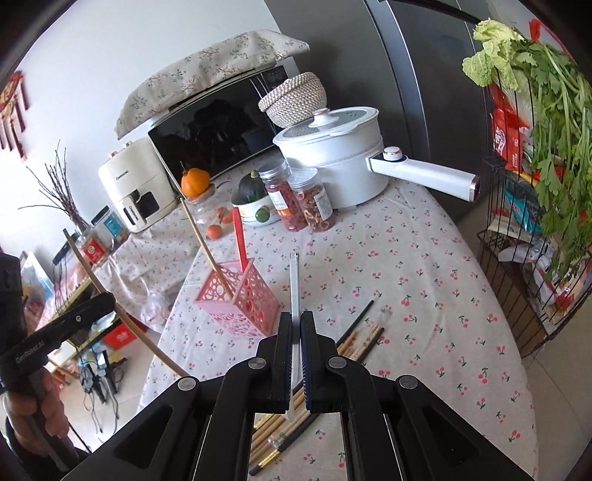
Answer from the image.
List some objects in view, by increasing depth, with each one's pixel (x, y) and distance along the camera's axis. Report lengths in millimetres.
- red chopstick: [237, 222], 291 mm
- pink plastic basket: [252, 311], 295 mm
- white electric pot: [346, 146], 362 mm
- glass jar: [308, 187], 385 mm
- glass jar: [275, 174], 399 mm
- woven basket: [295, 101], 423 mm
- orange pumpkin: [195, 181], 498 mm
- dark green pumpkin: [251, 188], 508 mm
- black microwave oven: [215, 130], 553 mm
- white air fryer: [134, 177], 560 mm
- glass jar: [211, 211], 565 mm

